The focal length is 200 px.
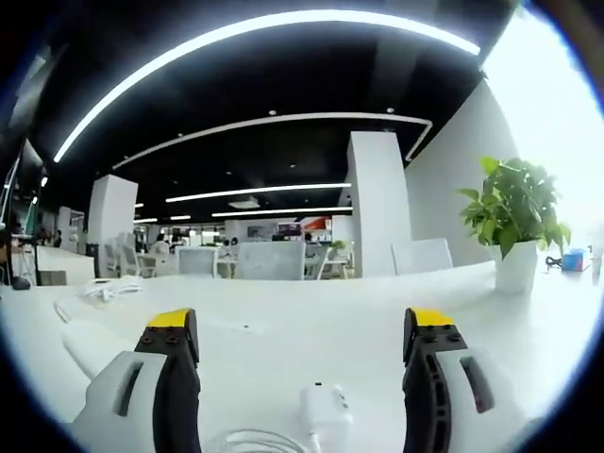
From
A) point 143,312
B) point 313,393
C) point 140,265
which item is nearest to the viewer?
point 313,393

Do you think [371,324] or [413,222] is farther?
[413,222]

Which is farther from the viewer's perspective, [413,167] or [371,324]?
[413,167]

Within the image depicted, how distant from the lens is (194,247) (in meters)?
1.705

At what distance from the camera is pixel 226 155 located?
10.618 ft

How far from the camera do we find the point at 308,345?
26.2 centimetres

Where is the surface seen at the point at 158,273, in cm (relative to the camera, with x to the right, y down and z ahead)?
(-202.6, 68.8, 224.5)

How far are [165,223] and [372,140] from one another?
16.918 ft

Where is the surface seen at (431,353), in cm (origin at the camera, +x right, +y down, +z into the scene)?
(5.3, 5.2, 5.5)

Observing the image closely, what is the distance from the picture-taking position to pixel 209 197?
4504mm

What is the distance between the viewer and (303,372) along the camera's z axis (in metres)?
0.188

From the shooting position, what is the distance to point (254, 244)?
1.213m

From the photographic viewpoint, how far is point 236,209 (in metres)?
4.455

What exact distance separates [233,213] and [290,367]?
453.7 centimetres

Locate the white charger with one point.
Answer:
(324, 410)

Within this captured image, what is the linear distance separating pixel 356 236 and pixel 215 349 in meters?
2.759

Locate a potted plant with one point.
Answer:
(514, 222)

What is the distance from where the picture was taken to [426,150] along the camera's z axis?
2.496 metres

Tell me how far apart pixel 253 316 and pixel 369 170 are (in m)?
2.643
